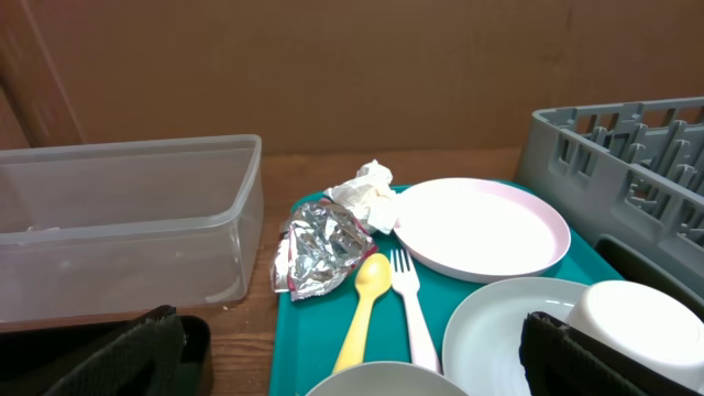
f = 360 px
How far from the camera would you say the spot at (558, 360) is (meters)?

0.079 meters from the camera.

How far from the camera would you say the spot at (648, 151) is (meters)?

0.489 meters from the camera.

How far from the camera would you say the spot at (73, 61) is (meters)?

0.545 meters from the camera.

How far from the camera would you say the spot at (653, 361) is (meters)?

0.167 meters from the camera.

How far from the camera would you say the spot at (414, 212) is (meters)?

0.411 meters from the camera.

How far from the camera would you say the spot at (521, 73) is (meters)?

0.561 meters from the camera.

